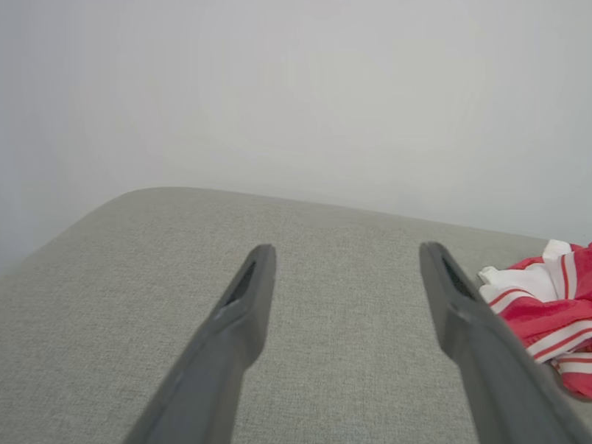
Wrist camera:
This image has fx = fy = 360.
Prompt: I'm trying to tell which is farther from the camera, point (60,258) or point (389,36).
1. point (60,258) 2. point (389,36)
Response: 2

Prompt: Can you measure point (79,76) to point (141,192)?
1. 4 inches 2. 14 inches 3. 6 inches 4. 9 inches
Response: 4

Prompt: How far does point (141,192) lie from the point of view of this shot?
1. 81 inches 2. 42 inches 3. 22 inches
Response: 3

Prompt: What's the z-distance of point (226,394) from the camera?
1. 1 inch 2. 3 inches
Response: 2

